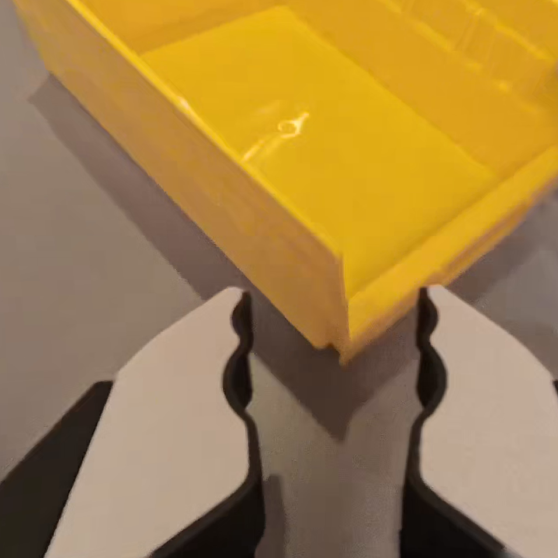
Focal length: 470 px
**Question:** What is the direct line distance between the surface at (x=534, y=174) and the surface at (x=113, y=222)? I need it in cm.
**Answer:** 23.1 cm

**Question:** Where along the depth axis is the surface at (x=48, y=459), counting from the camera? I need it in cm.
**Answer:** 7.8 cm

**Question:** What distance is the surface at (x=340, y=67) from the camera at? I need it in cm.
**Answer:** 36.8 cm

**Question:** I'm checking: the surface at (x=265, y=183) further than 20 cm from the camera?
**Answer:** Nope

